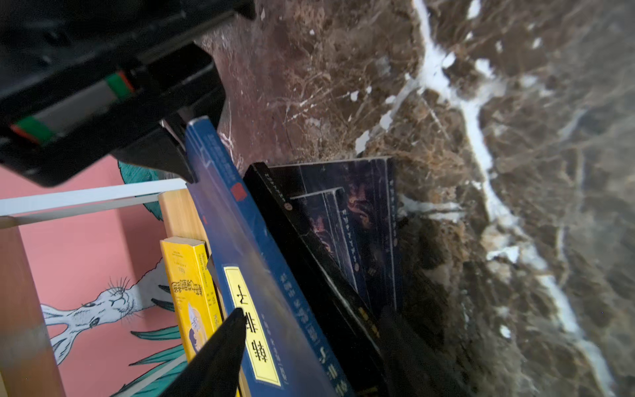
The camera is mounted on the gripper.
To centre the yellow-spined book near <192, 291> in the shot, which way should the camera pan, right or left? left
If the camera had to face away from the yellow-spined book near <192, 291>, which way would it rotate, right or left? right
